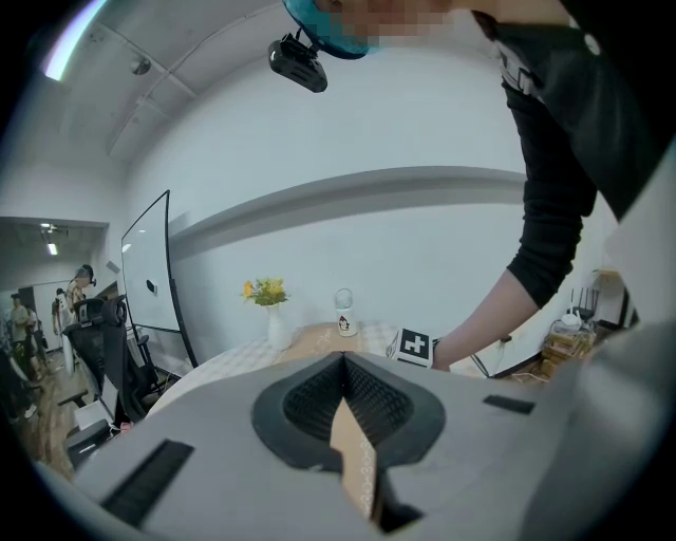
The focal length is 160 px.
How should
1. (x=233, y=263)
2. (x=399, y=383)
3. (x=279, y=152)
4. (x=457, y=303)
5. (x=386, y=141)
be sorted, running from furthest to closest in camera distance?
1. (x=233, y=263)
2. (x=457, y=303)
3. (x=279, y=152)
4. (x=386, y=141)
5. (x=399, y=383)

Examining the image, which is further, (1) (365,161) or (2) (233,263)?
(2) (233,263)

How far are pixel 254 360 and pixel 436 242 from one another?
105.6 centimetres

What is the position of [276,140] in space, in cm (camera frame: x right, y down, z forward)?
(-35.4, -72.8, 70.4)

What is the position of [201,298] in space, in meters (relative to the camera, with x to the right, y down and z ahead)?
(-1.096, 0.221, 1.016)

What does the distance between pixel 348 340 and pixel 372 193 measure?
755mm

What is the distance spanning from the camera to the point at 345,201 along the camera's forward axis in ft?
2.740

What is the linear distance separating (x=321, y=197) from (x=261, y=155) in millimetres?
420

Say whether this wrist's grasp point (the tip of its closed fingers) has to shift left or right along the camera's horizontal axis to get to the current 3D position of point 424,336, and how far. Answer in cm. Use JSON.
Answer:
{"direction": "right", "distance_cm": 14.9}

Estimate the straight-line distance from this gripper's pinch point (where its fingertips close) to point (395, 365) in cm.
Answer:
3.5

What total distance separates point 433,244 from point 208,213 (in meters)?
1.328

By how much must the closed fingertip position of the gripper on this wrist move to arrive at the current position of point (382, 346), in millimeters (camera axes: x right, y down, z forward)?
(156, 236, 456)

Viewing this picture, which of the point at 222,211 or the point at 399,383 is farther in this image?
the point at 222,211

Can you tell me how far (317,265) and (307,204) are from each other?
357mm

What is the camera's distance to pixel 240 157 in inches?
28.91

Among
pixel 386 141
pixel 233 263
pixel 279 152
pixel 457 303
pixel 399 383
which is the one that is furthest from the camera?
pixel 233 263

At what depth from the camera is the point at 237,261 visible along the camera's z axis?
3.105ft

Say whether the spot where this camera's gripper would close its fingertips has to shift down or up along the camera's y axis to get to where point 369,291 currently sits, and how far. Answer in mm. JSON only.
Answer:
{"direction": "down", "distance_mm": 59}

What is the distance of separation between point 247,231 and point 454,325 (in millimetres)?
1408

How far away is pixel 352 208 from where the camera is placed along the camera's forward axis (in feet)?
2.738

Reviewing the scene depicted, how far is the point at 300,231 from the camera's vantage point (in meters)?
0.880

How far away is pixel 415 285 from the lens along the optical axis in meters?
0.823

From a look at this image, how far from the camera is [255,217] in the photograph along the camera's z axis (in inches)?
35.66

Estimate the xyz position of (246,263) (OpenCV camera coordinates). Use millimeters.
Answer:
(-600, -45, 939)

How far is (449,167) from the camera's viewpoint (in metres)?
0.624

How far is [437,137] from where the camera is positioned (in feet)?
1.978

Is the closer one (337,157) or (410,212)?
(337,157)
